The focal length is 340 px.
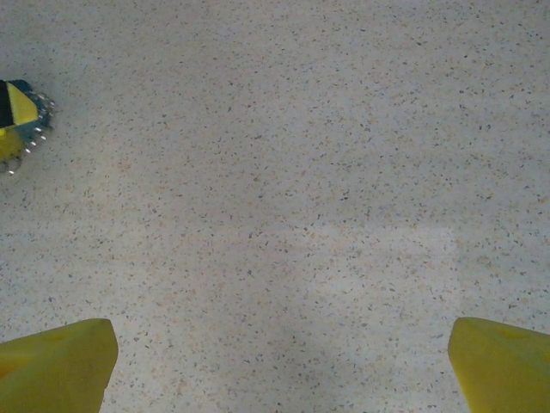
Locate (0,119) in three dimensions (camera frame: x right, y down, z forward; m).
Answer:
(-0.234, -0.077, 0.283)

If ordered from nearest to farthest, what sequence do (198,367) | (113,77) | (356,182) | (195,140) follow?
(198,367) → (356,182) → (195,140) → (113,77)

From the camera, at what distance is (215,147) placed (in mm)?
328

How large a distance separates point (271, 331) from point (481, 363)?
0.198 metres

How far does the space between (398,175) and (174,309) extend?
0.722 ft

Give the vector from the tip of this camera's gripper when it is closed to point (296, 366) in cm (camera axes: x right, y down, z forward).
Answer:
(1.4, 8.2, 15.8)

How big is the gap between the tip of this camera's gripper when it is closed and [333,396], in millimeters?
181

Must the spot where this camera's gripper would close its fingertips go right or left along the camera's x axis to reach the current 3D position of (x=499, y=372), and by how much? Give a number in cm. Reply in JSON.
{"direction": "right", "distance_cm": 4.8}

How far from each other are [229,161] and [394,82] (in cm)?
17.3

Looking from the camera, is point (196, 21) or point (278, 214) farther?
point (196, 21)

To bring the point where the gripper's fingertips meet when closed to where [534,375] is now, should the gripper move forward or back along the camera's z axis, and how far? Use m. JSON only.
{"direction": "back", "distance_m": 0.029}

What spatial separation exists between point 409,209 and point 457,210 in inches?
1.44

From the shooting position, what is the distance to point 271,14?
37.3 centimetres

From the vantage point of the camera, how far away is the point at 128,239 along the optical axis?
0.312 metres

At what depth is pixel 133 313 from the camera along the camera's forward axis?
0.287 m

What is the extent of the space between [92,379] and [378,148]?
271 millimetres

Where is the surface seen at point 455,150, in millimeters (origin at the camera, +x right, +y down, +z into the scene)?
(152, -51, 283)

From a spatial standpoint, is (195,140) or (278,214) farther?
(195,140)

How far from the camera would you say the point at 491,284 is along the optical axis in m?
0.245

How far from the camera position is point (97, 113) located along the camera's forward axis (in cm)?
37.1

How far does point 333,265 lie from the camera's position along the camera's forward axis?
0.270 meters

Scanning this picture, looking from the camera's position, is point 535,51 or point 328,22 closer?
point 535,51

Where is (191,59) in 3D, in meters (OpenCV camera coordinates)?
(-0.095, -0.167, 0.372)

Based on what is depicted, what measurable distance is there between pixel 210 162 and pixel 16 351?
26.2 centimetres

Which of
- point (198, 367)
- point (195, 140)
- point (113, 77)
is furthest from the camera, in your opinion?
point (113, 77)

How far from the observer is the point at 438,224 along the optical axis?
0.266 metres

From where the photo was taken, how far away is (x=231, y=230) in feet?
0.971
